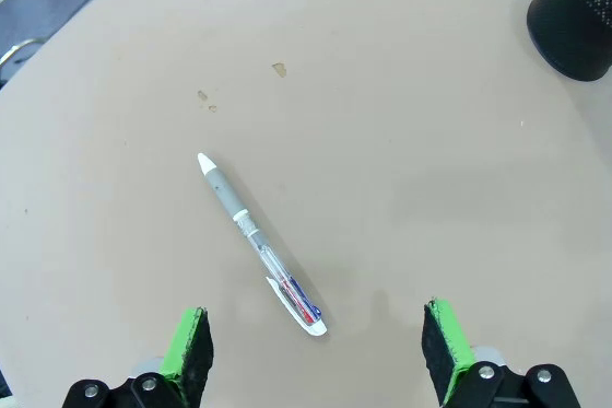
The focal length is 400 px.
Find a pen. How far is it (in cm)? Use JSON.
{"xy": [283, 282], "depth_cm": 24.0}
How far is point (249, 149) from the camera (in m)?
0.259
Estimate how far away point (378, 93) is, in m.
0.251
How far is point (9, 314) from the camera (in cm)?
27.6
